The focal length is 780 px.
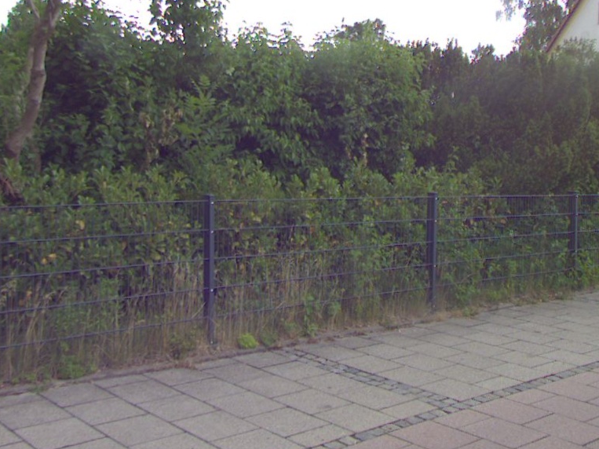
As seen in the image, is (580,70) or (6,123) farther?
(580,70)

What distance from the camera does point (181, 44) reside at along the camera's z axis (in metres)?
7.98

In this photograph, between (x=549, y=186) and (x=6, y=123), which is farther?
(x=549, y=186)

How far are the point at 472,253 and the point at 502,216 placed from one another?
123 centimetres

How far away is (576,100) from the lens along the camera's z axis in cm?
959

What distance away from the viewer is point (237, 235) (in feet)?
21.3

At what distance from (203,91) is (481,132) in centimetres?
437

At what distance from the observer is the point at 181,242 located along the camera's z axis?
614 centimetres

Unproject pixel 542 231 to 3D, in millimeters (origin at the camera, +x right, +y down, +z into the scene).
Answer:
(2619, 64, 8525)

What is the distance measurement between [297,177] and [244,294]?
2311 millimetres

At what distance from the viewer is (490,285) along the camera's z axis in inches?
307

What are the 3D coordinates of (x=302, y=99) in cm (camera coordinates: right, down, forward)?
(3, -123, 791)

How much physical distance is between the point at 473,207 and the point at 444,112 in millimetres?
1576

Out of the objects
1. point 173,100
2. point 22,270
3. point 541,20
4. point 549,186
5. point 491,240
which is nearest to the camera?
point 22,270

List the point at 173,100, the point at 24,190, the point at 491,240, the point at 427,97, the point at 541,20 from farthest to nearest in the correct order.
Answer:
the point at 541,20 > the point at 427,97 > the point at 491,240 > the point at 173,100 > the point at 24,190

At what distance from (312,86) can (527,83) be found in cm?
301

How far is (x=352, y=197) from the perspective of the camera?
7830mm

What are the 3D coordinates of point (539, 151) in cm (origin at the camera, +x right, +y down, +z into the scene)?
(272, -79, 890)

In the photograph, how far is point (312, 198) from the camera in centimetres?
694

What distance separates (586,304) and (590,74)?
3.17m

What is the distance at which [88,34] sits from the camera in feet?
24.4

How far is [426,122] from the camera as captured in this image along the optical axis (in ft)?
31.7

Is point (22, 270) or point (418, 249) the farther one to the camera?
point (418, 249)
